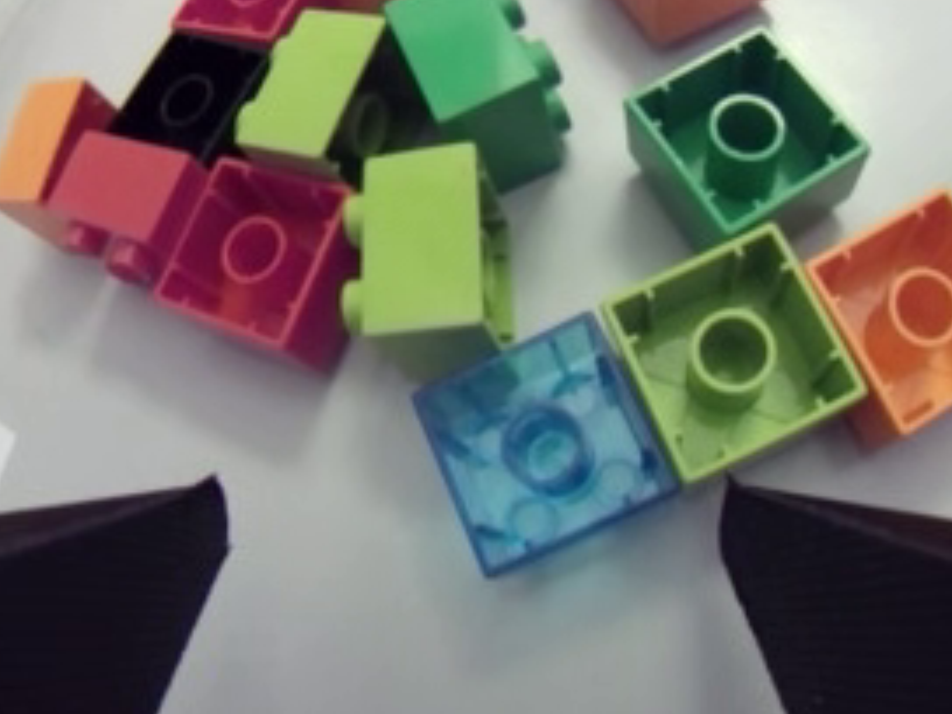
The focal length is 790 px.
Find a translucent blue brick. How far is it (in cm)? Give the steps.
Location: (540, 428)
Opposite edges: (448, 487), (638, 400)
Span in pixels = √((638 - 448)² + (487 - 400)²) = 209 px
True span ≈ 3.2 cm
Distance from the camera = focal length · true span / span in pixels = 790 · 3.2 / 209 = 12.1 cm
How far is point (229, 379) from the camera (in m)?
0.16
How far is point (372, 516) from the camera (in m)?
0.14
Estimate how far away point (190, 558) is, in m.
0.09
